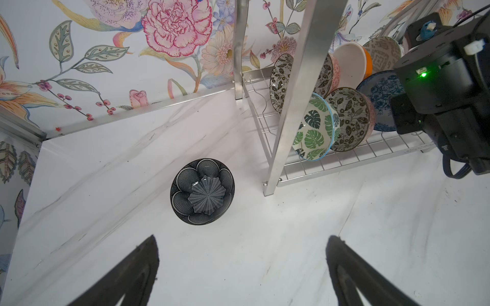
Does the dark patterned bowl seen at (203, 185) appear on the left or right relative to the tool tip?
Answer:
left
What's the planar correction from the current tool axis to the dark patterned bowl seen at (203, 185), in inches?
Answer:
left: 3.2 inches, down: 5.2 inches
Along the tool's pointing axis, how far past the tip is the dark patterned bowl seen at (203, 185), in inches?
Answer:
8.6 inches
